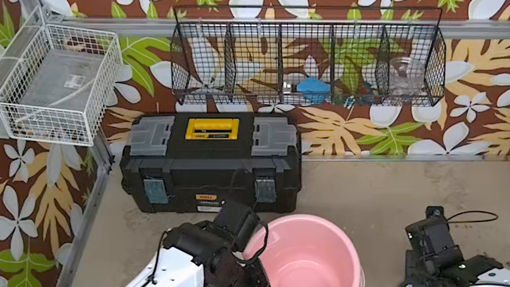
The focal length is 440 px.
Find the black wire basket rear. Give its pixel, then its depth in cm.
(281, 53), 98.8 cm
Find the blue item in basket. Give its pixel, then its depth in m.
(314, 90), 0.962 m
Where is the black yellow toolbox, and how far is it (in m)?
(175, 163), 0.983 m
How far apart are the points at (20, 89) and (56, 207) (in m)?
0.299
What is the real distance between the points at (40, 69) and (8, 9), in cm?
11.6
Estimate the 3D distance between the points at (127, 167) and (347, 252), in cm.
52.7
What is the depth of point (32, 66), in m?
0.877
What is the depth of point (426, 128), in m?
1.198
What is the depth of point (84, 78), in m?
0.887
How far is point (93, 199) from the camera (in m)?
1.203
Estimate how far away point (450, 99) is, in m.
1.121
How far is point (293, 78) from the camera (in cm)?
102.0
